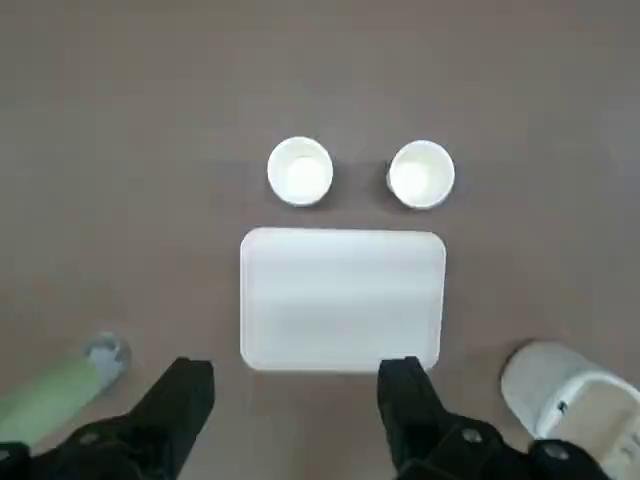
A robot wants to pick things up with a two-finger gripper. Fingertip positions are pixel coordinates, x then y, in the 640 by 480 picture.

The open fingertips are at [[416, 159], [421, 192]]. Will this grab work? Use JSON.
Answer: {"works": false, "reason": "misses"}

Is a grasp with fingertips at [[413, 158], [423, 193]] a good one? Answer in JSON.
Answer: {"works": false, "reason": "too_narrow"}

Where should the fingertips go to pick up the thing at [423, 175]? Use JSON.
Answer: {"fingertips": [[411, 140], [426, 210]]}

